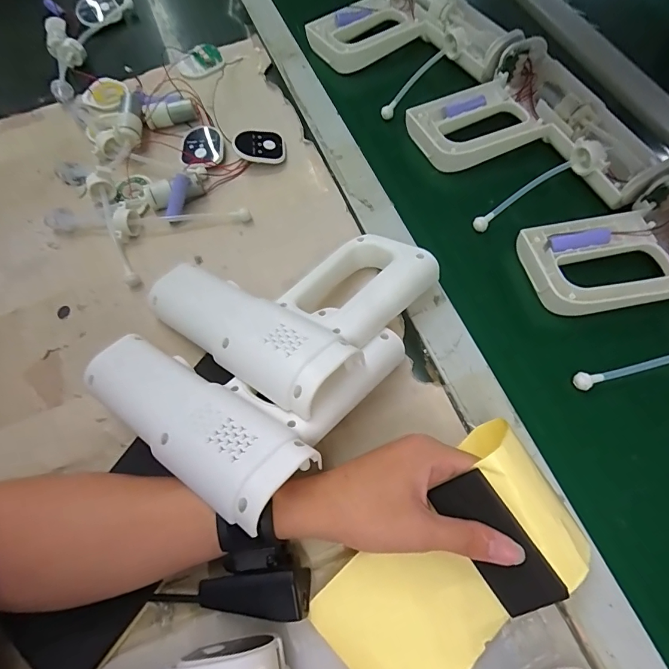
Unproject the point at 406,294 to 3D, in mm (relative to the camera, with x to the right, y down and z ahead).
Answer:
(60, -33, 337)

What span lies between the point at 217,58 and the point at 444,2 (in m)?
0.294

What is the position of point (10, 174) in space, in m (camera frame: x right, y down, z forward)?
(-0.399, -0.197, 0.501)

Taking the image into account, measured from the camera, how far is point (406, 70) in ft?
1.613

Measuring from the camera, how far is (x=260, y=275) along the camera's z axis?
1.506 feet

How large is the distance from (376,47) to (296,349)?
434 millimetres

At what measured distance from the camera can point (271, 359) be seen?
0.292m

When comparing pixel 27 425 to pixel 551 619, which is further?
pixel 27 425

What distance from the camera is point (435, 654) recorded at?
10.17 inches

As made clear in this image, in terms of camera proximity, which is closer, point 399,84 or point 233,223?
point 233,223

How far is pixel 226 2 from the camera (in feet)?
1.834

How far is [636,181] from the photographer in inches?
14.73

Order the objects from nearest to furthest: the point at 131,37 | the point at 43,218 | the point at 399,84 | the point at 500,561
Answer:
the point at 500,561 < the point at 43,218 < the point at 399,84 < the point at 131,37

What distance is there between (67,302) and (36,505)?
213 millimetres

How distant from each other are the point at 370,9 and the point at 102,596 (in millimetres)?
688

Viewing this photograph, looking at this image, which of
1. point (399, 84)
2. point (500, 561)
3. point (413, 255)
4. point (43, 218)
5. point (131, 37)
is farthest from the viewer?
point (131, 37)

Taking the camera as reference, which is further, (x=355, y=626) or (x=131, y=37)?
(x=131, y=37)

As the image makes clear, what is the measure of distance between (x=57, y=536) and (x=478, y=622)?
278 mm

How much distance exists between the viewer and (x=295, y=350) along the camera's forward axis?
28.7 centimetres

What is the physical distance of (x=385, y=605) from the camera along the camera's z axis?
269 mm

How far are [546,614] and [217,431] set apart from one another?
9.83 inches

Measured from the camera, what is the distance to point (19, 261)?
1.431ft

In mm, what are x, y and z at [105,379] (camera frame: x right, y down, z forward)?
(-186, 36, 329)
